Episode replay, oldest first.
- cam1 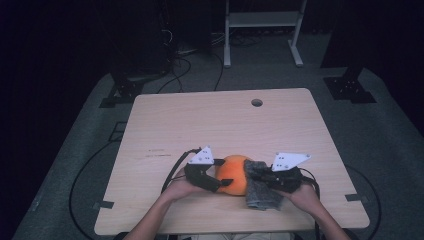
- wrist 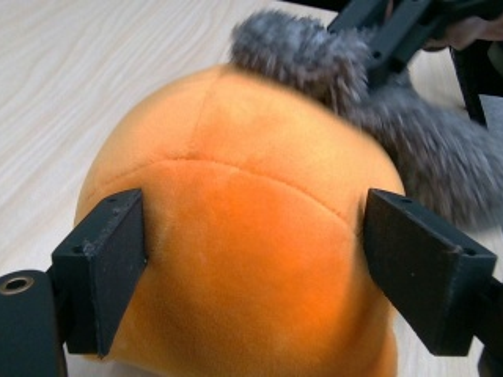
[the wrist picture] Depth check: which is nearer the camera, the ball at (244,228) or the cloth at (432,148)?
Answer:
The ball.
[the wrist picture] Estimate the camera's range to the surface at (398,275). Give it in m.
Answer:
0.08 meters.
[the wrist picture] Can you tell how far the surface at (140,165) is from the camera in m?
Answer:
0.09 meters.
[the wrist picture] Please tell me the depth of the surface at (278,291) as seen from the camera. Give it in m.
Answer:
0.08 meters.
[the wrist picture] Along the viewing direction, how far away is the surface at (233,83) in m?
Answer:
0.11 meters.
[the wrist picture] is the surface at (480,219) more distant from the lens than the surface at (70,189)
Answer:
Nope.
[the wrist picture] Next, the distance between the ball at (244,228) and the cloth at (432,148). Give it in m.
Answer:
0.08 meters.
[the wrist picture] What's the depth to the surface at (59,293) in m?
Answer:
0.06 meters.
